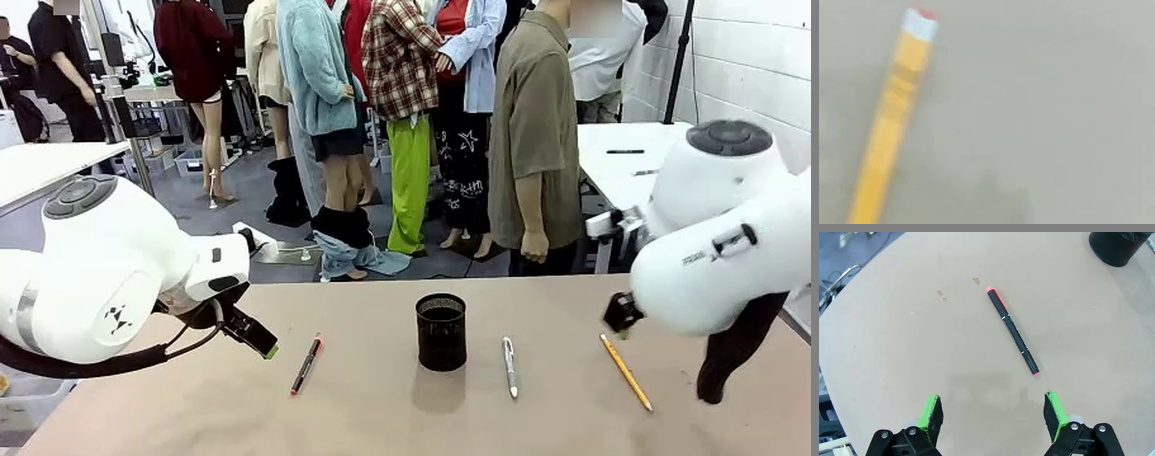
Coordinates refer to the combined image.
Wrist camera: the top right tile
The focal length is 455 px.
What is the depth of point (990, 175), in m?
0.258
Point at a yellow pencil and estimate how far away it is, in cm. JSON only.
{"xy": [882, 156], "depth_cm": 24.3}
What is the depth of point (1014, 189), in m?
0.262
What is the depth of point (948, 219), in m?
0.255
